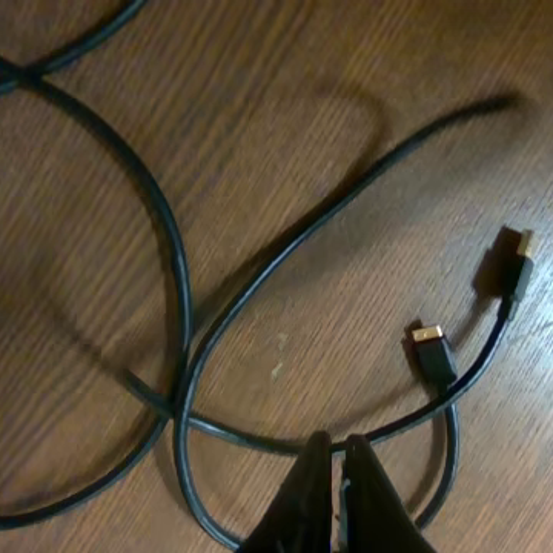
Am I to the right of the connector at pixel column 430, row 344, meaning I should slide left?
Answer:
nope
Would a 0.066 m advance of the TCP along its approach vector fall short of the connector at pixel column 430, row 344?
Answer:
yep
